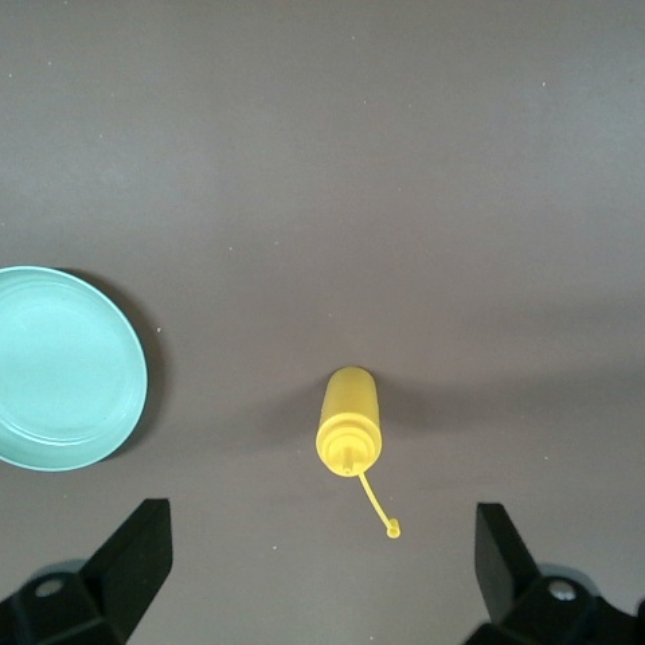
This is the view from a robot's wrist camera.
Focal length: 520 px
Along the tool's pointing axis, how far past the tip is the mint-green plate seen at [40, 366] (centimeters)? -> 34 centimeters
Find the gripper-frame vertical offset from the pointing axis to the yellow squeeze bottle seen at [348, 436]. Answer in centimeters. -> 4 centimeters down
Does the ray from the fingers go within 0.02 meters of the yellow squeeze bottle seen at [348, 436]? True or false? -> False
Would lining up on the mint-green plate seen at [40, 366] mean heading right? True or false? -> False
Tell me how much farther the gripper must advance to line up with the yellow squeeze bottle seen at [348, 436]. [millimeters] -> 194 millimeters
